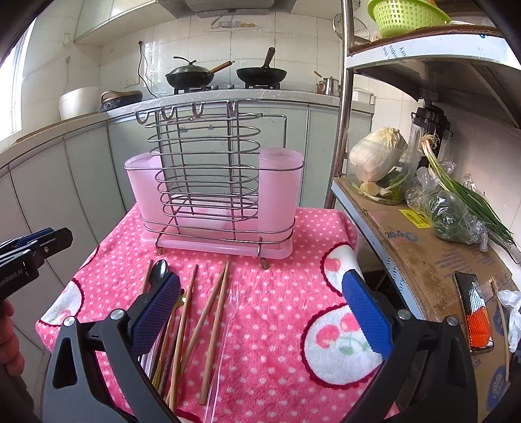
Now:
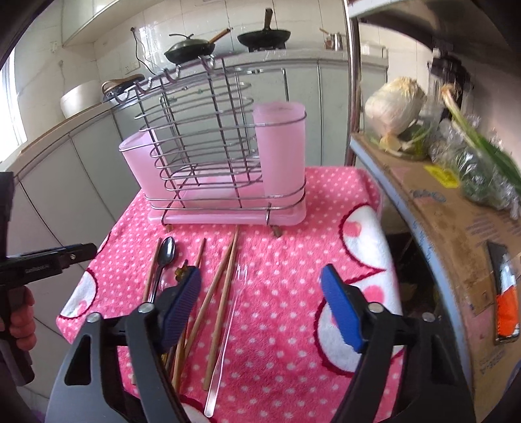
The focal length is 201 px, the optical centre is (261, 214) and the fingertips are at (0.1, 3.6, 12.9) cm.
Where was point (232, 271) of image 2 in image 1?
[224, 296]
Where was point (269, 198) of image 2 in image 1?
[261, 233]
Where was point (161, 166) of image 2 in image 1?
[164, 190]
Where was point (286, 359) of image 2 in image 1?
[277, 374]
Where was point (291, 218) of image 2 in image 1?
[279, 252]
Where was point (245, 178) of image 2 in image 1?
[241, 213]
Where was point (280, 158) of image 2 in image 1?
[277, 200]
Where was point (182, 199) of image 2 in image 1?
[178, 226]
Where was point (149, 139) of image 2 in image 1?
[158, 164]
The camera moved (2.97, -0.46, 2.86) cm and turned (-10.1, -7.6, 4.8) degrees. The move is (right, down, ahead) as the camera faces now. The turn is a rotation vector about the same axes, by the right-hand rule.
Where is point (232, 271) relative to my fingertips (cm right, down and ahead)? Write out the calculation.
Match in image 1: (224, 296)
Lens distortion: small
Corrected for the turn = (224, 296) rotated by (10.1, 7.6, -4.8) degrees = (257, 258)
Disparity in x = 257 − 232 = 25 px
Pixels from centre = 257 − 261 = -4 px
Depth = (focal length × move right − pixels from centre × move ahead) / disparity = (201 × 2.97 − (-4) × 2.86) / 25 = (596.97 − (-11.44)) / 25 = 608.41 / 25 = 24.3 cm
Right of the camera ≈ -3.6 cm
Down from the camera ≈ 7.1 cm
From the fingertips = (right, down, depth) − fingertips = (-3.6, 7.1, 24.3) − (0.1, 3.6, 12.9) = (-3.7, 3.5, 11.4) cm
Between the fingers? no
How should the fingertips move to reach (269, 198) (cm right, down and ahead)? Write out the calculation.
Match in image 1: (261, 233)
Lens distortion: small
Corrected for the turn = (261, 233) rotated by (10.1, 7.6, -4.8) degrees = (288, 196)
Disparity in x = 288 − 269 = 19 px
Pixels from centre = 288 − 261 = 27 px
Depth = (focal length × move right − pixels from centre × move ahead) / disparity = (201 × 2.97 − 27 × 2.86) / 19 = (596.97 − 77.22) / 19 = 519.75 / 19 = 27.4 cm
Right of the camera = (x − centre x) × depth / focal length = (269 − 261) × 27.4 / 201 = 1.1 cm
Down from the camera = (y − centre y) × depth / focal length = (198 − 214) × 27.4 / 201 = -2.2 cm
From the fingertips = (right, down, depth) − fingertips = (1.1, -2.2, 27.4) − (0.1, 3.6, 12.9) = (1.0, -5.8, 14.5) cm
Between the fingers? no
